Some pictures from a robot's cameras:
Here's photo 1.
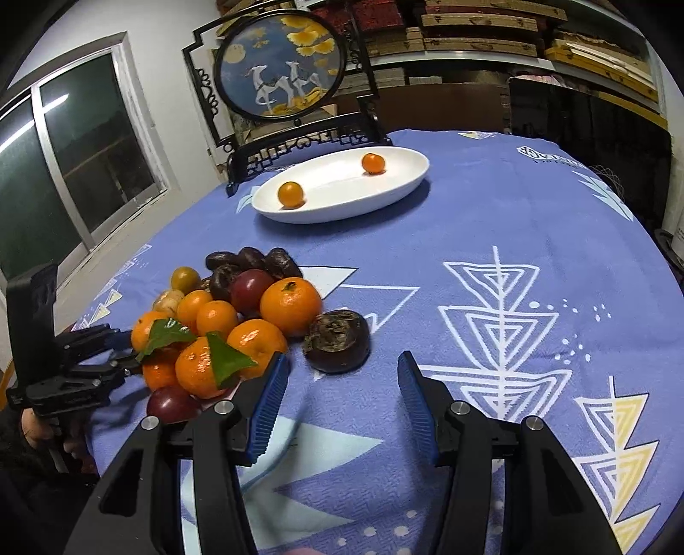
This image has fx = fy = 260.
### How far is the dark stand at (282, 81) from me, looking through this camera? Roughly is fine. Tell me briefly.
Around 44 cm.

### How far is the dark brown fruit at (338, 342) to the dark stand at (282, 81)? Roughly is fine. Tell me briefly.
approx 60 cm

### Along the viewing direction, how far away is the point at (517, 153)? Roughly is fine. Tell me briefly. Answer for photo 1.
Depth: 37 cm.

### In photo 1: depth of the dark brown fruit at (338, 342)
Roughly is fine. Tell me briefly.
About 15 cm from the camera.

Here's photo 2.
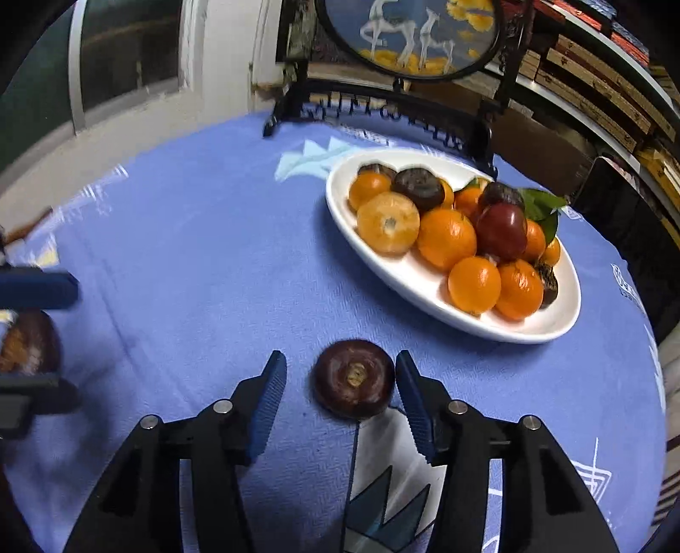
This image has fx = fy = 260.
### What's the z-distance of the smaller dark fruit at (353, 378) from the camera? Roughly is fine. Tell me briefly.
Roughly 11 cm.

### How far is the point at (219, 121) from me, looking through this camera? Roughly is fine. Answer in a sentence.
That's 107 cm.

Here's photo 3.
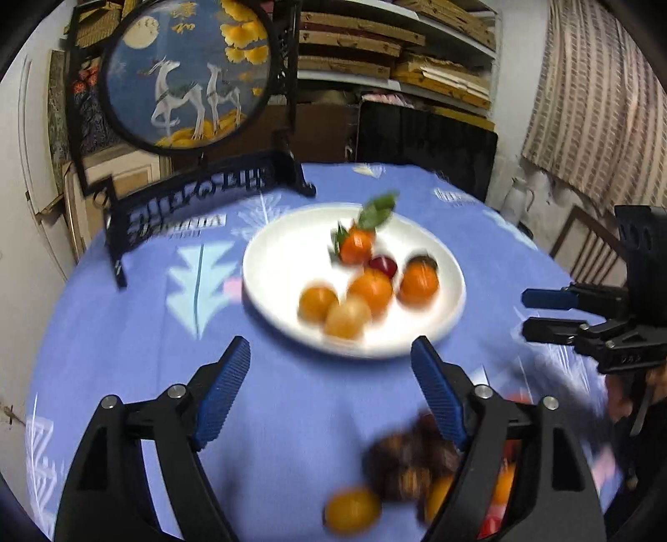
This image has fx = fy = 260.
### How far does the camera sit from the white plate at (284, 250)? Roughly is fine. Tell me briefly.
About 32 cm.

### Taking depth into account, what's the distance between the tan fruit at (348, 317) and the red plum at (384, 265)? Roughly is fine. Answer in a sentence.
They're about 9 cm apart.

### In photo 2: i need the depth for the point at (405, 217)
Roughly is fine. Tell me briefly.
17 cm.

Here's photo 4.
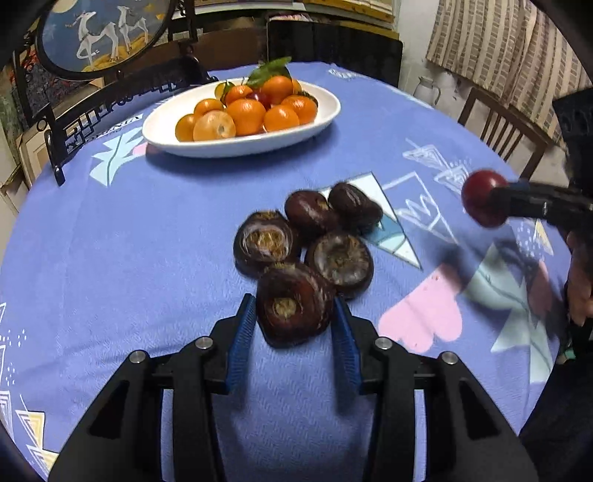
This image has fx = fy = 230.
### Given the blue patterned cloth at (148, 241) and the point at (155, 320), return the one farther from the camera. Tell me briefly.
The blue patterned cloth at (148, 241).

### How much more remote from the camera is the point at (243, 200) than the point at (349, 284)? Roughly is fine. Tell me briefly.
by 6 cm

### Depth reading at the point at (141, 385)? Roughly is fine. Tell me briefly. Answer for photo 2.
Somewhere near 11 cm.

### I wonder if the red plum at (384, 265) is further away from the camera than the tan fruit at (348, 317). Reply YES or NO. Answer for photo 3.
YES

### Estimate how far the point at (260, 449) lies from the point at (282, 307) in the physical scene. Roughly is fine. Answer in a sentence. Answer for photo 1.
The distance is about 11 cm.

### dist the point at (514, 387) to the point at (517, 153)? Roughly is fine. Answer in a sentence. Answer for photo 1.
I get 47 cm.

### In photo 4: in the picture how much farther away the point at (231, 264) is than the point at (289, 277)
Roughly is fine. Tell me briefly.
Close to 4 cm.

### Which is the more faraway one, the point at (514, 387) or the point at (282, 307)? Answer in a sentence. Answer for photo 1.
That would be the point at (282, 307).

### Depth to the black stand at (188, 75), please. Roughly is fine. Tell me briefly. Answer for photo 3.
Depth: 25 cm.

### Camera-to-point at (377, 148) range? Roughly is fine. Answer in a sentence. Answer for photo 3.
The camera is 113 cm from the point at (377, 148).

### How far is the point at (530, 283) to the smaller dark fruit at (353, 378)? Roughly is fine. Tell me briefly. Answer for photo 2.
Close to 14 cm.

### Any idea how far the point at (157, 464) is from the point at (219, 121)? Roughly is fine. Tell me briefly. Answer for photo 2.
Roughly 144 cm in a straight line.

